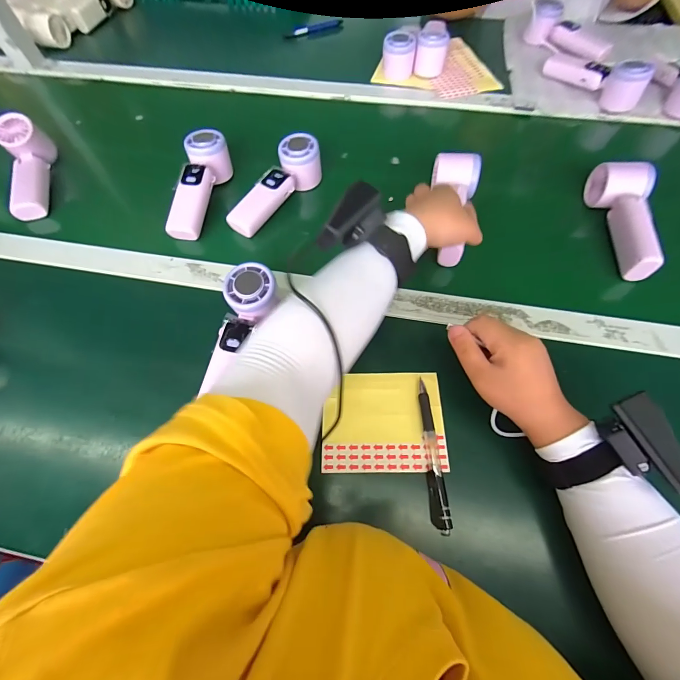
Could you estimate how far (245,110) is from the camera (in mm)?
660

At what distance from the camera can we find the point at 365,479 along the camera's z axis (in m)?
0.324

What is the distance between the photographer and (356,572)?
20.3cm

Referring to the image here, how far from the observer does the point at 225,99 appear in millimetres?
657

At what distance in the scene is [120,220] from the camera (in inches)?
38.84

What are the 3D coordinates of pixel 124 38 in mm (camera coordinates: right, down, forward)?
(-506, -709, 808)

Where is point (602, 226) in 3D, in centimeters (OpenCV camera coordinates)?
(35.9, -15.6, 47.0)

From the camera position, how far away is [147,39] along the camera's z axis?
0.823 m

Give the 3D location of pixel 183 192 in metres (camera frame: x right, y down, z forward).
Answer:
(-0.211, -0.199, 0.463)

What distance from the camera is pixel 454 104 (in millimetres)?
607

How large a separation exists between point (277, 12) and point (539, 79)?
0.642m

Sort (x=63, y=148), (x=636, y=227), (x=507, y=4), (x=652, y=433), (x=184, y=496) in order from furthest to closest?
(x=63, y=148) > (x=507, y=4) > (x=636, y=227) > (x=652, y=433) > (x=184, y=496)

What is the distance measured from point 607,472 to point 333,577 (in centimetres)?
22.3

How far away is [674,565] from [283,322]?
0.310 m

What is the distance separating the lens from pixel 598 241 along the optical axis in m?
0.472

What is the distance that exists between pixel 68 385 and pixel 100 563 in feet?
1.624

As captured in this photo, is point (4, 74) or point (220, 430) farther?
point (4, 74)

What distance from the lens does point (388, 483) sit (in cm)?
32.3

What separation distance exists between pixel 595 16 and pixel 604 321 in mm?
772

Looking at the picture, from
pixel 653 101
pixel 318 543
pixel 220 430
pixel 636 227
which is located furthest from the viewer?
pixel 653 101

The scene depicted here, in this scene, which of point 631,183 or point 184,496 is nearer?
point 184,496

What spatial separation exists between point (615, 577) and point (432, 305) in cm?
28.0

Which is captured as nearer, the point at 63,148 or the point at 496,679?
the point at 496,679
